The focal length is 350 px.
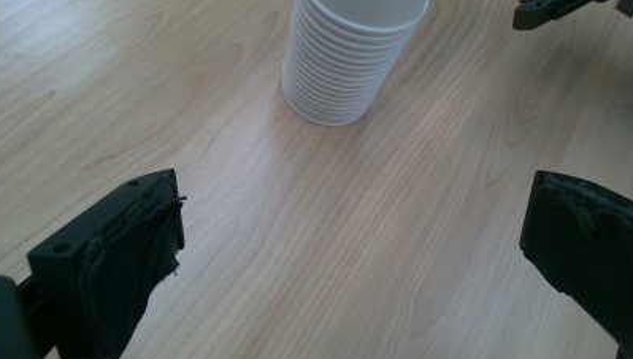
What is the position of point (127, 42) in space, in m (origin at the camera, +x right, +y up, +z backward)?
(-0.140, 0.102, -0.252)

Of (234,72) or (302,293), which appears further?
(234,72)

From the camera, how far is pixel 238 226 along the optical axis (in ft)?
0.713

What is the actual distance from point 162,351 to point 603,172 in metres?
0.361

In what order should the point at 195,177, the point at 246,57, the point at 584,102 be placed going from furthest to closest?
1. the point at 584,102
2. the point at 246,57
3. the point at 195,177

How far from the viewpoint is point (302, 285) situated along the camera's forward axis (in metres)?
0.211

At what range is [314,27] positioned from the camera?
0.185 meters

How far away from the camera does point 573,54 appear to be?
0.345 meters

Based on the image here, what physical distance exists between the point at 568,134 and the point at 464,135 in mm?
106

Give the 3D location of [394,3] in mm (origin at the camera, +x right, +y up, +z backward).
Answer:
(37, 84, -163)

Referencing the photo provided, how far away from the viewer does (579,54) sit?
34.6 cm

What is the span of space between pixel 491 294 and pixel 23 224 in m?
0.292

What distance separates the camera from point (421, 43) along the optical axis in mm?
309

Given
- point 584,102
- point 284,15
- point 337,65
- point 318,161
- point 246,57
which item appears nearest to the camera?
point 337,65

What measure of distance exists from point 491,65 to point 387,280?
0.740 ft

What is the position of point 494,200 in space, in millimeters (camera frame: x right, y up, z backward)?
(135, -16, -261)

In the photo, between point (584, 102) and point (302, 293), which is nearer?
point (302, 293)

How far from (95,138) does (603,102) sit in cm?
43.3

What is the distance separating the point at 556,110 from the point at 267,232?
0.282 metres

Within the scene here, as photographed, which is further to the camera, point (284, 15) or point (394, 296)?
point (284, 15)

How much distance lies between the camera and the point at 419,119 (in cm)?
27.6

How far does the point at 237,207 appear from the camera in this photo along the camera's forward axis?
22.2cm

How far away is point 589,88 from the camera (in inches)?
13.00
